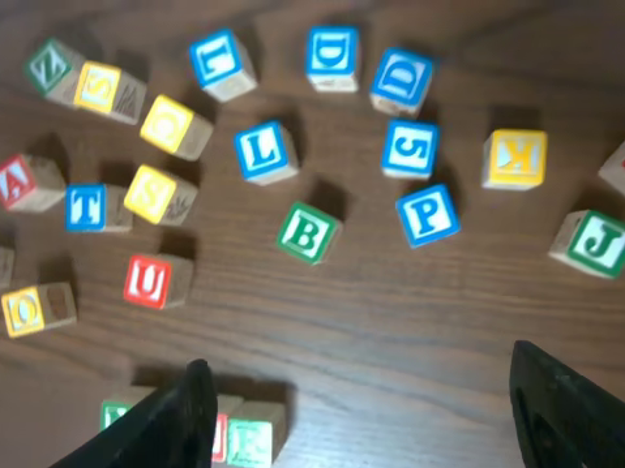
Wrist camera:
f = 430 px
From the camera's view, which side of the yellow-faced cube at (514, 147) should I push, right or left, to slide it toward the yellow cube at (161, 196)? right
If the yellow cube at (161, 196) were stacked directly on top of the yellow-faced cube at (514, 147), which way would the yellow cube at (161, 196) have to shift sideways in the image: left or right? right
